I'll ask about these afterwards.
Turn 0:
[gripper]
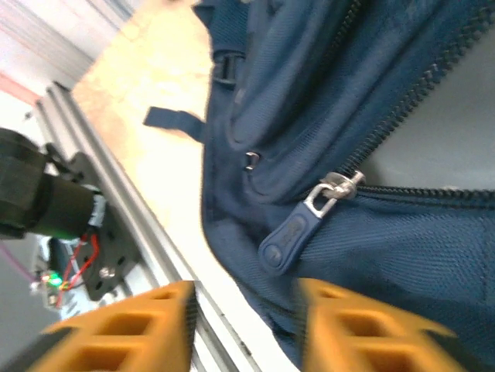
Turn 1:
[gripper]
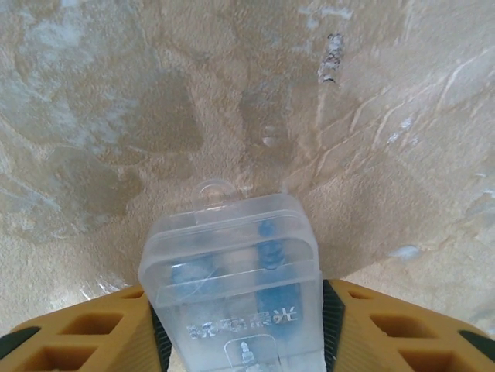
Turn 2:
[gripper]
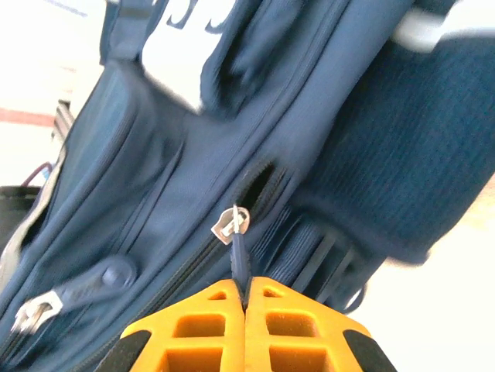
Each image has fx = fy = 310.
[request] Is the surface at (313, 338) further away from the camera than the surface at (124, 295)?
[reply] nope
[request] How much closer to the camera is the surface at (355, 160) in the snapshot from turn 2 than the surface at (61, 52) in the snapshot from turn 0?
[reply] 380 millimeters
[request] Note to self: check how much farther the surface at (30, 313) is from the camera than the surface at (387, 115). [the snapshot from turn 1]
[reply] approximately 25 millimeters
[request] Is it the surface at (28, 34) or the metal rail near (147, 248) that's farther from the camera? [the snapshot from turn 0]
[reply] the surface at (28, 34)
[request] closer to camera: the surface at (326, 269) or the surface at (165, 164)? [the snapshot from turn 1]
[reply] the surface at (165, 164)
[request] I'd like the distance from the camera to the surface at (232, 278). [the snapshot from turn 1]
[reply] approximately 70 millimeters
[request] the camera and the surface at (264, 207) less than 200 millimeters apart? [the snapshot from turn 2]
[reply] yep
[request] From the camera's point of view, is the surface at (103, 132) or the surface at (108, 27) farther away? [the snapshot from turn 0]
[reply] the surface at (108, 27)
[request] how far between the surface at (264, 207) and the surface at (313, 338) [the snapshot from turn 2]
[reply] approximately 61 millimeters
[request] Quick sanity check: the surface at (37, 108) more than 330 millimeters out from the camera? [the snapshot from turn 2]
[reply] yep
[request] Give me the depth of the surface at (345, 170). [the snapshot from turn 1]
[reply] approximately 76 millimeters
